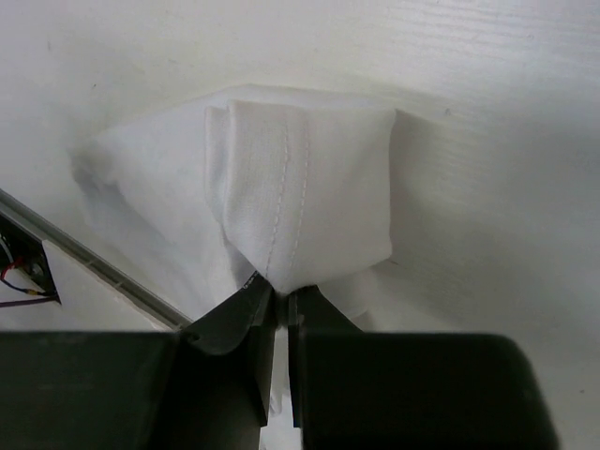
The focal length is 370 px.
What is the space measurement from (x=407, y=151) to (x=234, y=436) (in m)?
0.14

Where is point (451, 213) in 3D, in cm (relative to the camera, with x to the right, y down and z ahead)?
(6.9, -0.8, 16.8)

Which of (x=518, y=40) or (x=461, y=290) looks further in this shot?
(x=461, y=290)

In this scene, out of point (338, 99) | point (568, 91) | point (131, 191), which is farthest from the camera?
point (131, 191)

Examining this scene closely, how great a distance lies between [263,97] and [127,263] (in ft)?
0.84

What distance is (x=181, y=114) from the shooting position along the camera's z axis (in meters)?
0.23

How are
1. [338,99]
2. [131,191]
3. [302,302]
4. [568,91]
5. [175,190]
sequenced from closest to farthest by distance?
[302,302] → [568,91] → [338,99] → [175,190] → [131,191]

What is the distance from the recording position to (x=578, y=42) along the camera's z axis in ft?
0.40

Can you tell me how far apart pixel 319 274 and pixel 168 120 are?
17.2 centimetres

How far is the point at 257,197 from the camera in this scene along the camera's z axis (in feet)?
0.39

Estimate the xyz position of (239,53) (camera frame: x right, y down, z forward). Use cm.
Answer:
(-3.2, -9.3, 19.3)

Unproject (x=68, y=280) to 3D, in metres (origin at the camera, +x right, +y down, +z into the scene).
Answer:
(-0.292, 0.063, 0.459)

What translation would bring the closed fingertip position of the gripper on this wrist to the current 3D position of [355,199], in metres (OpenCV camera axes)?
(0.027, -0.028, -0.014)

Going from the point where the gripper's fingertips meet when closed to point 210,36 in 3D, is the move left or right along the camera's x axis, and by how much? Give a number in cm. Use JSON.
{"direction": "left", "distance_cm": 4.3}

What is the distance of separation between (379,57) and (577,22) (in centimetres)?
6.8

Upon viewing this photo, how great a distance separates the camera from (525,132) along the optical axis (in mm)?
139

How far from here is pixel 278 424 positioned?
331 millimetres

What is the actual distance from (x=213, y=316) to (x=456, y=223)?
125 millimetres

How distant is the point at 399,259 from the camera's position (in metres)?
0.19

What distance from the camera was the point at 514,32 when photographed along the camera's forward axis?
0.13m

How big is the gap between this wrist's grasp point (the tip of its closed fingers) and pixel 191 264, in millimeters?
173

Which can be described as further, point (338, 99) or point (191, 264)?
point (191, 264)

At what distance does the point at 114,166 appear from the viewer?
299mm

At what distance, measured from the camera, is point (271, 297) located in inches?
4.43

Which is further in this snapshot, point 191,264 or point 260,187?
point 191,264

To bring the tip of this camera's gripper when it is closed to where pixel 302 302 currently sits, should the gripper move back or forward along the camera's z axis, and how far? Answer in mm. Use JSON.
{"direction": "back", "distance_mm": 50}

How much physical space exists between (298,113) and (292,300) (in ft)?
0.20
